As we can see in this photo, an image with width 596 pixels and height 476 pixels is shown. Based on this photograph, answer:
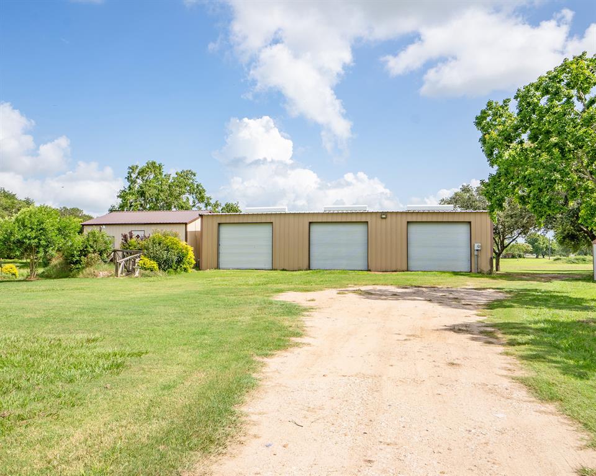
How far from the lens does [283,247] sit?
95.6 feet

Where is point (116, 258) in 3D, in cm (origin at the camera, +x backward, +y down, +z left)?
(-2370, 112, 1009)

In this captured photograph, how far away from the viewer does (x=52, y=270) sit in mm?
23438

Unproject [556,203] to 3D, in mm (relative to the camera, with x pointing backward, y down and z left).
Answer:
(-13977, -1128, -8469)

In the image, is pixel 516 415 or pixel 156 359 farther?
pixel 156 359

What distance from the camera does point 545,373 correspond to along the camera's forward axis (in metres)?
5.57

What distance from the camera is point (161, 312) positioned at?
396 inches

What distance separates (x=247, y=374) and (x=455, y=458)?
9.01 feet

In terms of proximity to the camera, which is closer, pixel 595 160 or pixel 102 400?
pixel 102 400

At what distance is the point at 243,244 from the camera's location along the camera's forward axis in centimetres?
2994

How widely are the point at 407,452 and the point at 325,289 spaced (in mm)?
12490

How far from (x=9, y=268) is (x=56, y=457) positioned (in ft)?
83.8

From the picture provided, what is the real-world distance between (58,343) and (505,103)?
715 inches

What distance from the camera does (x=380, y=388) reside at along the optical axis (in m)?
4.98

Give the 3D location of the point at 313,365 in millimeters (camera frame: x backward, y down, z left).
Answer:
(-5887, 1768, -210)

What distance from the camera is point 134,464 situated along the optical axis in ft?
10.5

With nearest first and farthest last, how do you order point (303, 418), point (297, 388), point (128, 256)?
point (303, 418)
point (297, 388)
point (128, 256)

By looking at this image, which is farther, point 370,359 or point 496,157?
point 496,157

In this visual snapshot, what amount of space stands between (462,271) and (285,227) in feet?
38.7

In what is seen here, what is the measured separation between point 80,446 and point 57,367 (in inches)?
96.4

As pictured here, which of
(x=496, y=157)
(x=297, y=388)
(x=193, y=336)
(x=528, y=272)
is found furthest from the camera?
(x=528, y=272)

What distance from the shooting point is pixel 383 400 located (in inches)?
181

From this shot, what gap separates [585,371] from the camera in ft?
18.6
